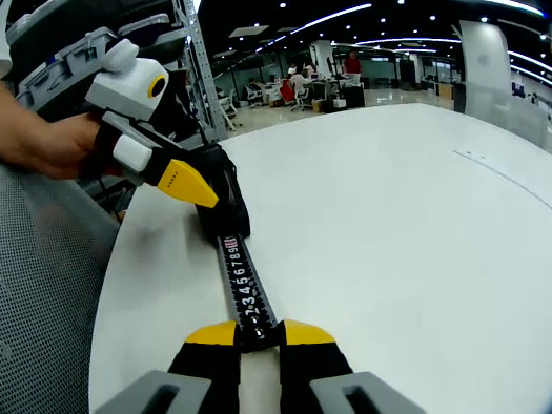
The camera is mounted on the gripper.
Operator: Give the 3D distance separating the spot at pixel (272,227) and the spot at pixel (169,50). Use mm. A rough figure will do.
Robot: 1210mm
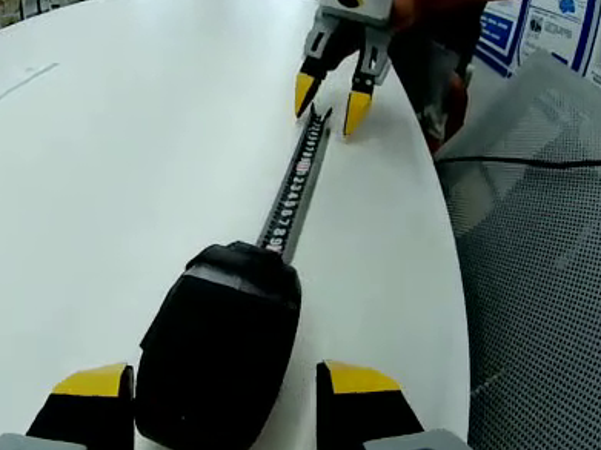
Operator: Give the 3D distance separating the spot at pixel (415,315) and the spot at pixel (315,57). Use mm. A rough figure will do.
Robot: 268mm
